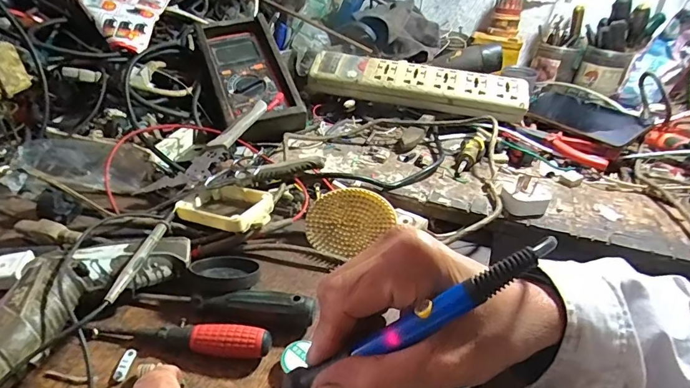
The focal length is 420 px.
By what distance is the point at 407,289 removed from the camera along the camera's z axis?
0.199m

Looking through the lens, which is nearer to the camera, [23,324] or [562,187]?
[23,324]

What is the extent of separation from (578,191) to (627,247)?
11.2 centimetres

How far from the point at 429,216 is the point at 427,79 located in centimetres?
25.9

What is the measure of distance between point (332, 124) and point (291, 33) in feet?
0.687

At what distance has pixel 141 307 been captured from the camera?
1.159 feet

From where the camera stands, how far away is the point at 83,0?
0.584m

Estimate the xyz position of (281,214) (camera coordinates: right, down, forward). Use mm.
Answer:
(-73, 24, 485)

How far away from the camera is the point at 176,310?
1.154 ft

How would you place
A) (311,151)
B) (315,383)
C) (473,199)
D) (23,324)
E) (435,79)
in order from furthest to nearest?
(435,79), (311,151), (473,199), (23,324), (315,383)

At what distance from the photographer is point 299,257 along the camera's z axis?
423 millimetres

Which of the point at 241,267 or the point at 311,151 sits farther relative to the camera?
the point at 311,151

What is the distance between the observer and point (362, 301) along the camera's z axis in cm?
20.2

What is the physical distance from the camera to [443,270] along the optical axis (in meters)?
0.200

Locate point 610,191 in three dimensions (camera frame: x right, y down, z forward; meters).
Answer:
(0.338, -0.004, 0.538)

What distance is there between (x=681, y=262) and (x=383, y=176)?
12.58 inches

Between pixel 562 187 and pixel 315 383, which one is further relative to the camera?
pixel 562 187

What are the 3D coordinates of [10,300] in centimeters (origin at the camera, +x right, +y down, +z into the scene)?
(-23.2, 7.4, 29.3)

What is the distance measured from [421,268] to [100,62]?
549 millimetres

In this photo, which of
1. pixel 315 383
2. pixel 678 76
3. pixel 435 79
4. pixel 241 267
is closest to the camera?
pixel 315 383

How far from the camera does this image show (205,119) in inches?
22.75

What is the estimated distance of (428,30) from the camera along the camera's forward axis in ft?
2.927

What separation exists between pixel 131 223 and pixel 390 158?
31.8cm
